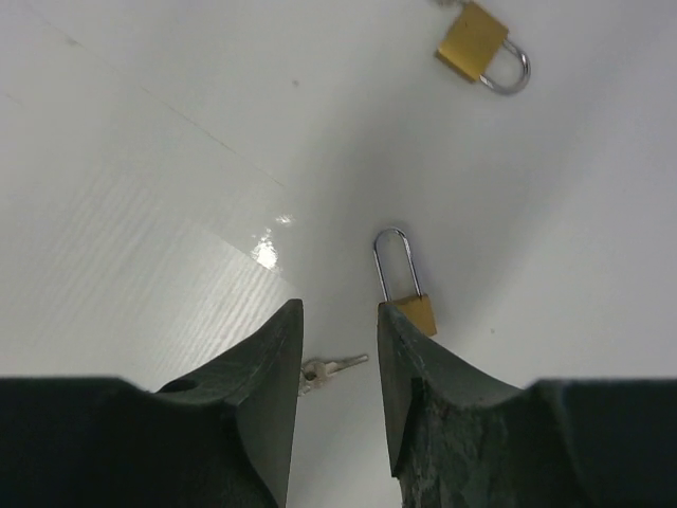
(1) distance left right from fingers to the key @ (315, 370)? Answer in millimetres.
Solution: Should be 17 millimetres left.
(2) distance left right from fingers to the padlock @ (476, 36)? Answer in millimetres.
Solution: Should be 80 millimetres right.
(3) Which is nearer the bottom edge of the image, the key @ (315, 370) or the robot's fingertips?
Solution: The key @ (315, 370) is closer to the bottom edge than the robot's fingertips.
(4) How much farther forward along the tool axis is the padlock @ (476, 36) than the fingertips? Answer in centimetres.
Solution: About 17.7 centimetres.
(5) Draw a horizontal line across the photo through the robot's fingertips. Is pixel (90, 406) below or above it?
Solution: In the photo, pixel (90, 406) is below the robot's fingertips.
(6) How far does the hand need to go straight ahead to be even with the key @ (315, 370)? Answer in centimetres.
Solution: 3.5 centimetres along the approach axis.
